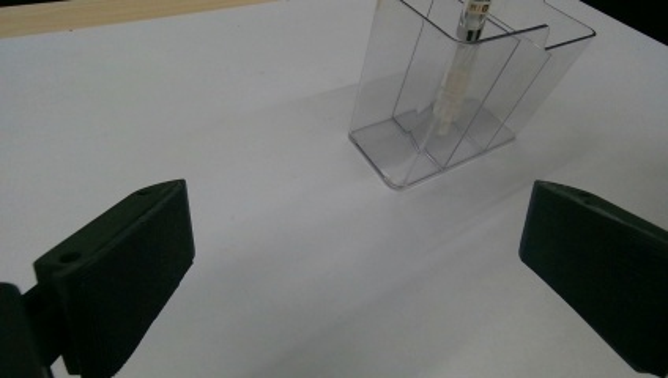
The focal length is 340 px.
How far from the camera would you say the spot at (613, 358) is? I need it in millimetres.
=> Approximately 172 millimetres.
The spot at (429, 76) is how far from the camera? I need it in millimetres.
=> 161 millimetres or so.
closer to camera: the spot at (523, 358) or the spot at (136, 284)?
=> I'd say the spot at (136, 284).
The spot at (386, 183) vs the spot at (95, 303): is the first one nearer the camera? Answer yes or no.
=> no
